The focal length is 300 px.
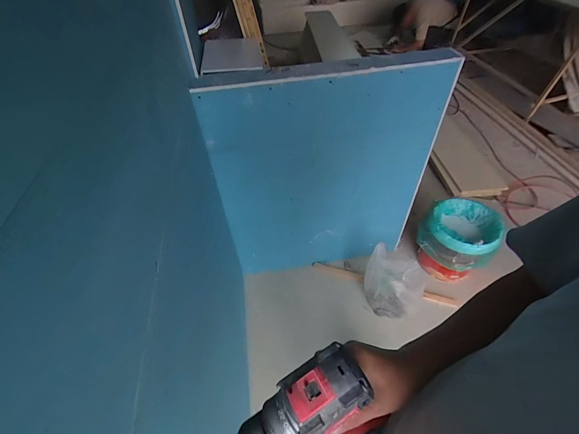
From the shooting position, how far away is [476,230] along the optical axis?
4.825ft

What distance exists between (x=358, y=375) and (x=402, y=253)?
5.259 ft

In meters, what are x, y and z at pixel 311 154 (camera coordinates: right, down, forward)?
(0.087, -0.253, 1.206)

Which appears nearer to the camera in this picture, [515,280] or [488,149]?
[515,280]

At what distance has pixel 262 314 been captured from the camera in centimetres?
153.3

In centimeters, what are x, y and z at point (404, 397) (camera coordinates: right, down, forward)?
(12.4, 19.6, 32.4)

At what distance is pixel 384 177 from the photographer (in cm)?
132.9

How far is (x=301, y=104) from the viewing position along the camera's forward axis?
1.002 m

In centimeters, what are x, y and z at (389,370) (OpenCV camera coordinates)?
(11.1, 17.0, 33.0)

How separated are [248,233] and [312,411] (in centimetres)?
119.7

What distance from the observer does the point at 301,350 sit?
4.923 ft

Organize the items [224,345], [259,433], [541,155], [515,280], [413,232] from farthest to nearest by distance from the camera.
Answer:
[541,155] → [413,232] → [224,345] → [515,280] → [259,433]

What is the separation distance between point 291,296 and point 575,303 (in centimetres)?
139.6

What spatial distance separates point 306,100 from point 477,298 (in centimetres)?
79.7

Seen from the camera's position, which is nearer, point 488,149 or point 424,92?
point 424,92

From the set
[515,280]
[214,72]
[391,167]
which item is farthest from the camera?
[391,167]

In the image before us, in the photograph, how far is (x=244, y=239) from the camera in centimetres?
146.0

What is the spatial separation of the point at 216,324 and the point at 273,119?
787 millimetres

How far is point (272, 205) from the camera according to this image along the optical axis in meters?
1.362

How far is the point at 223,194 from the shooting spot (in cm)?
124.5

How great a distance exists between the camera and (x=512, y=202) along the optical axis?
1.946m

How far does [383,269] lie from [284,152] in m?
0.696
